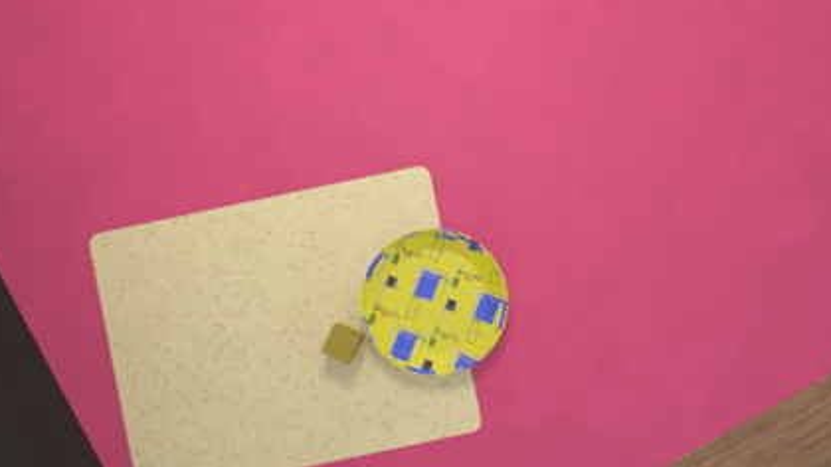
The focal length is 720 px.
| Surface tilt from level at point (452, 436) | 2° |
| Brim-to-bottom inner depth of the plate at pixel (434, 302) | 2.0 cm |
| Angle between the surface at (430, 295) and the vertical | 90° |
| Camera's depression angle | 85° |
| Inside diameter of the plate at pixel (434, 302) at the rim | 17.2 cm |
